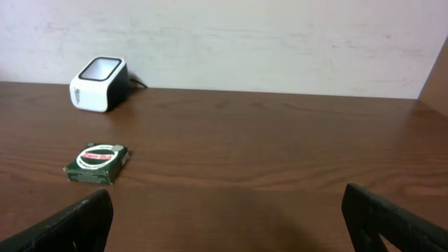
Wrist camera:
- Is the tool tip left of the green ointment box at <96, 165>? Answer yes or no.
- no
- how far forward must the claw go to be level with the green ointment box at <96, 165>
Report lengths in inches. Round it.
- Approximately 7in.
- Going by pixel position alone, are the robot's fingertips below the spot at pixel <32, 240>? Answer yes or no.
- No.
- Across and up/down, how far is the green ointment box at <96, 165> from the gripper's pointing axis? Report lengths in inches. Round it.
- Left by 7in, down by 4in.
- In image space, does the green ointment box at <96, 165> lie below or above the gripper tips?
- Above.
